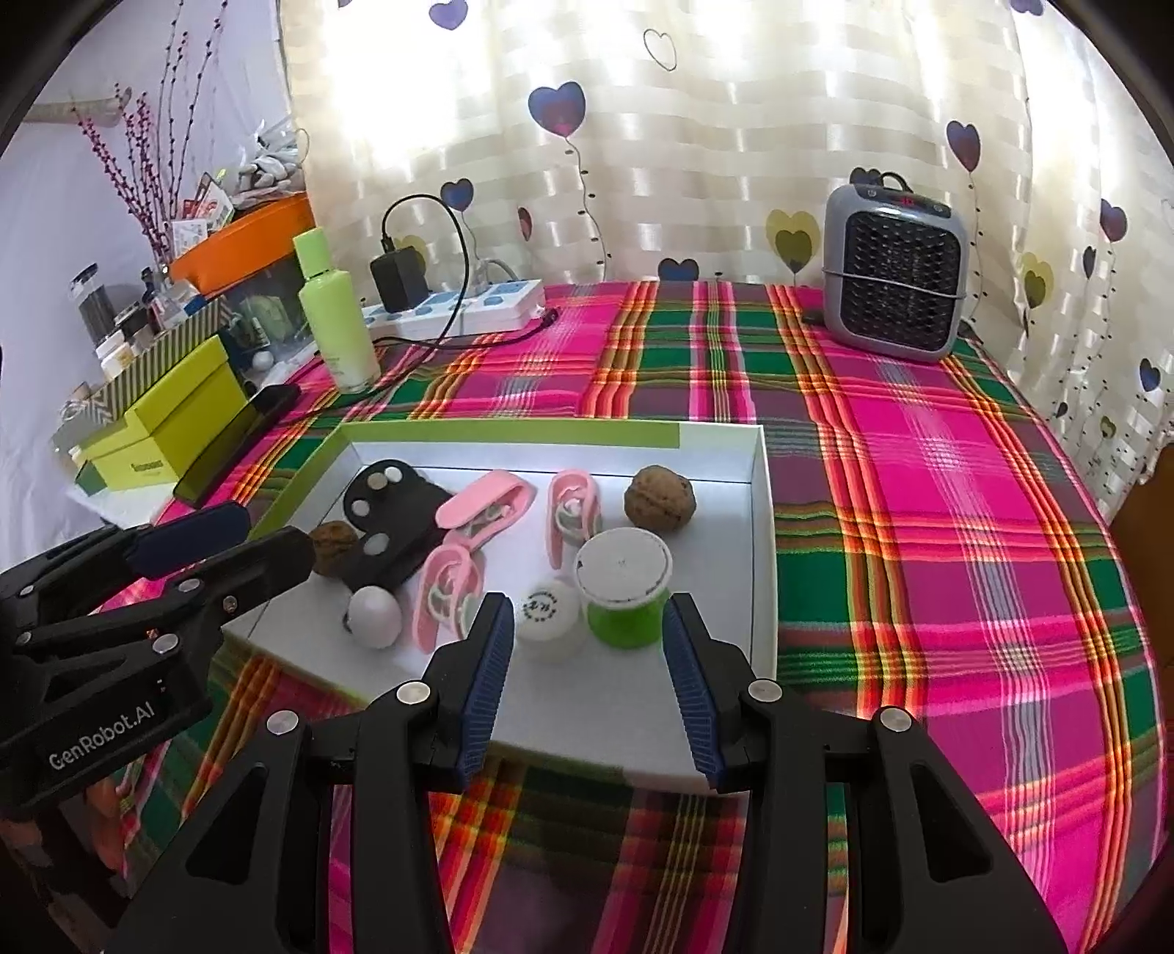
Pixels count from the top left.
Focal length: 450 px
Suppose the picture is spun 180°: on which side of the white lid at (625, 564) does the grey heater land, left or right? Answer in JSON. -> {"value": "left"}
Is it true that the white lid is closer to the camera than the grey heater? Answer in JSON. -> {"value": "yes"}
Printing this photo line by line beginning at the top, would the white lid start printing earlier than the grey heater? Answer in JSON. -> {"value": "no"}
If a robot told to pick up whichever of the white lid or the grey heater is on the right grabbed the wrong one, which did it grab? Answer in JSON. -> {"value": "the white lid"}
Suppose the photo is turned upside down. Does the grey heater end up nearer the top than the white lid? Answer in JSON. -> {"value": "no"}
